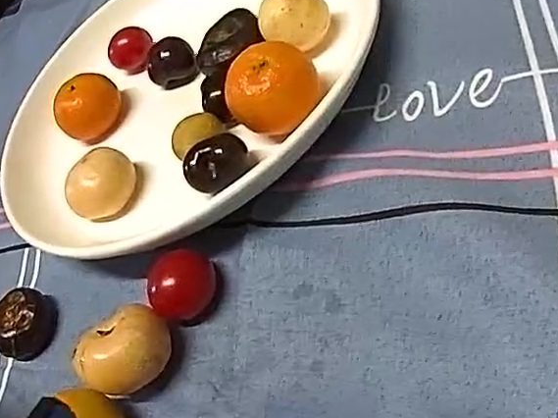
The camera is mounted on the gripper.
Grasp planning: width of the red fruit at [178, 278]? [metres]
Answer:
About 0.031 m
How far off is the red fruit at [178, 278] from whoever took this picture? [metres]
Answer:
About 0.257 m
